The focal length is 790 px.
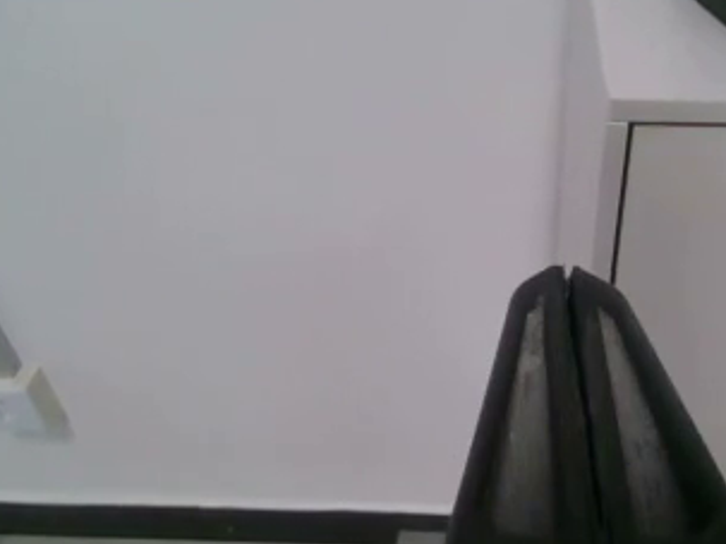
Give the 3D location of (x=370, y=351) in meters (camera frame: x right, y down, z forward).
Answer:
(0.006, 0.077, 0.759)

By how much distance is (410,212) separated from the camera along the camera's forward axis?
0.654 m

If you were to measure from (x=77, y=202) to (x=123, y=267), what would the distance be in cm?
6.9

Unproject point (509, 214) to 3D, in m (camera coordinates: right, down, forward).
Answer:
(0.119, -0.048, 0.640)

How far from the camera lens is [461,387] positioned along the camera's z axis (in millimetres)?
772

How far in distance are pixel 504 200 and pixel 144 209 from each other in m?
0.301

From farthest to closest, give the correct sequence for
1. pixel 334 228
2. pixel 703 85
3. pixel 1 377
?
pixel 1 377
pixel 334 228
pixel 703 85

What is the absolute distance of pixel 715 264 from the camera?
319mm

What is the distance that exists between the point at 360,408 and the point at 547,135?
1.188 ft

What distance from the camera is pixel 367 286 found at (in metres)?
0.709

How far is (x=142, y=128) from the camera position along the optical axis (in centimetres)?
64.9

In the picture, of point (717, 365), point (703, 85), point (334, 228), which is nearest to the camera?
point (703, 85)

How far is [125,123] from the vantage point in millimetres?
648

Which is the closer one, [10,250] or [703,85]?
[703,85]

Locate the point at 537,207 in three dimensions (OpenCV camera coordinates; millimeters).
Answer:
(142, -53, 633)

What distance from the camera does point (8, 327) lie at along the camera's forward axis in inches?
31.70

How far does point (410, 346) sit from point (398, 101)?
9.79 inches

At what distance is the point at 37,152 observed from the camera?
677mm

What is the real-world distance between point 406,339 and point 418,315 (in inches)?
1.32

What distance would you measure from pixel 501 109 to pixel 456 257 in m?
0.144

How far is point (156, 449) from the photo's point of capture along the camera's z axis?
897 millimetres

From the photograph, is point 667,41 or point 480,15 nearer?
point 667,41

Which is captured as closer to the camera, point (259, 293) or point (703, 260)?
point (703, 260)
